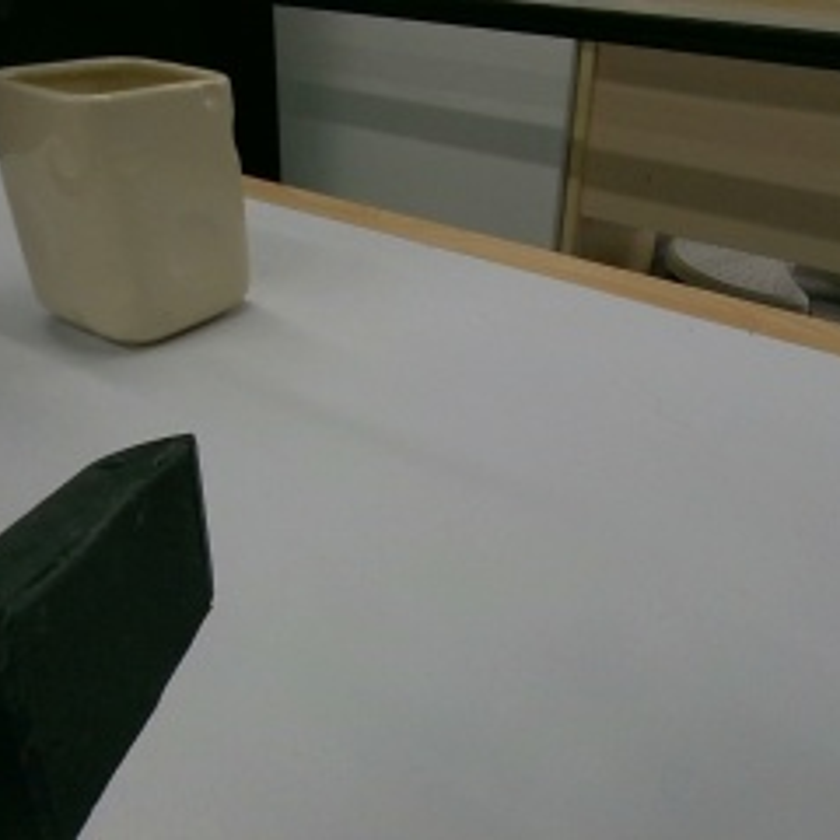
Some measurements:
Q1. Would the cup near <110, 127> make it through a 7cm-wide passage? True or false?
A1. False

